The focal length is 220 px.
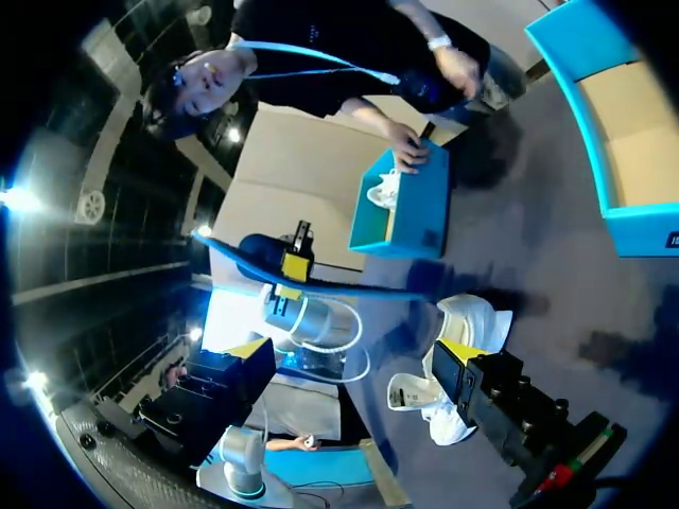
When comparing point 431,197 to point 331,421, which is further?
point 331,421

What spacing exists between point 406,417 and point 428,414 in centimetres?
21.0

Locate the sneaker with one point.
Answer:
[458, 318]

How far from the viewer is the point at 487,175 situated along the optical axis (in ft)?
1.266

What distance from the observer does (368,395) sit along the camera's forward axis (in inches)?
28.91

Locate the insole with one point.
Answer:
[329,285]

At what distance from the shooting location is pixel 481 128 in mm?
401

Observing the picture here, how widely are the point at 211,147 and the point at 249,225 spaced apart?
13.475 feet

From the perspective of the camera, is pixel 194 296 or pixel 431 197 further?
pixel 194 296

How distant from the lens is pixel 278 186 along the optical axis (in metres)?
1.986

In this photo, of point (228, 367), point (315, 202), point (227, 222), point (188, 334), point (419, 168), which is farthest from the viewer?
point (188, 334)

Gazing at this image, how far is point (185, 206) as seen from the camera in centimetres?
402.3

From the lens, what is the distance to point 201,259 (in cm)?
500.8

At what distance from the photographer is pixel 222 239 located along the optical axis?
5.615 feet

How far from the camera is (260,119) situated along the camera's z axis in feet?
6.095

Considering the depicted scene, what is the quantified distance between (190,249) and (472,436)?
628.2 cm

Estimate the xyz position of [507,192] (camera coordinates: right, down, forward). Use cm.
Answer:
(28.4, -12.7, 33.1)

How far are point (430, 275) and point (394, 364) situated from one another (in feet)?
0.965

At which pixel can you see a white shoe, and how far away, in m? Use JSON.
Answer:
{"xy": [383, 192], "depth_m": 0.666}

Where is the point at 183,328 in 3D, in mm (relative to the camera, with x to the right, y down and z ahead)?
(-4818, 1892, 4684)
